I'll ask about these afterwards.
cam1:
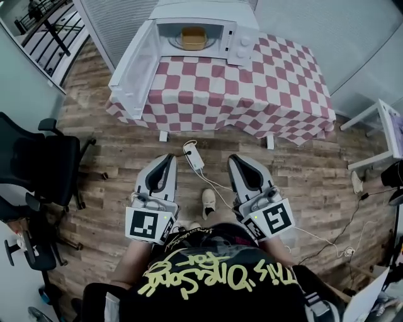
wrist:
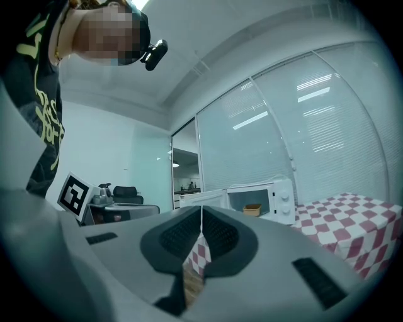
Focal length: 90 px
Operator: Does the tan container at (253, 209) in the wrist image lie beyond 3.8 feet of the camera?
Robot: no
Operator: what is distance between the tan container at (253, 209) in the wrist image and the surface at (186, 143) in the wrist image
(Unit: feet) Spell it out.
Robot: seven feet
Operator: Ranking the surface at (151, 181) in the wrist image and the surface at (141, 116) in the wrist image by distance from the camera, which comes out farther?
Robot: the surface at (141, 116) in the wrist image
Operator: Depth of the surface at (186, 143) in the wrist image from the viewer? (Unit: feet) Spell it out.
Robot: eight feet
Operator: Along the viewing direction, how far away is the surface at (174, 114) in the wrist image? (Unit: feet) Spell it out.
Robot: eight feet
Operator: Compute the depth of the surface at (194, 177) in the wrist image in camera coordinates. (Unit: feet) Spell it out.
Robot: six feet
